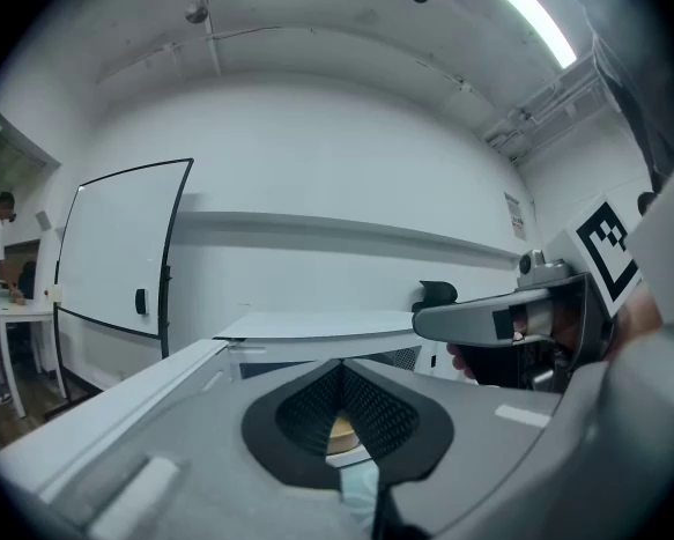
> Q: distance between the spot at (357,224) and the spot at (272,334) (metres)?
Approximately 0.927 m
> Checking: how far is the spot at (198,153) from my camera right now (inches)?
Approximately 33.3 in
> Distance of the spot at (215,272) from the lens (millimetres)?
Approximately 919 mm
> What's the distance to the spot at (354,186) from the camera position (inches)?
Approximately 40.5 in
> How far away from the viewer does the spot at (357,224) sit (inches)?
Approximately 40.7 in
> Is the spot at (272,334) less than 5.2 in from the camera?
No
